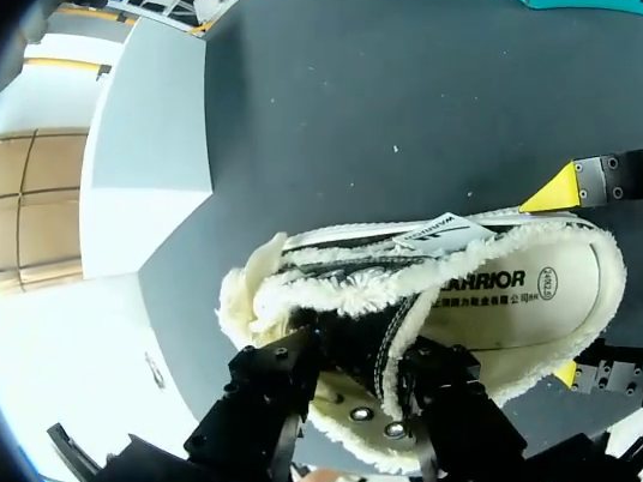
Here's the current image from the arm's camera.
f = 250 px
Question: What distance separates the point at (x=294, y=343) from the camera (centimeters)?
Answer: 10 centimeters

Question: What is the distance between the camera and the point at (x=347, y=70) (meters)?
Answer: 0.17 meters

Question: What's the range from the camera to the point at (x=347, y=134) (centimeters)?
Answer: 17 centimeters

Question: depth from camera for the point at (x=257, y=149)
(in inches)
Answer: 9 inches

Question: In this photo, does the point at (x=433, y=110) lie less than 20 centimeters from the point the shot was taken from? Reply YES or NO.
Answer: YES

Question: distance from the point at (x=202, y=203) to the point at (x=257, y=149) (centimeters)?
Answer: 10 centimeters

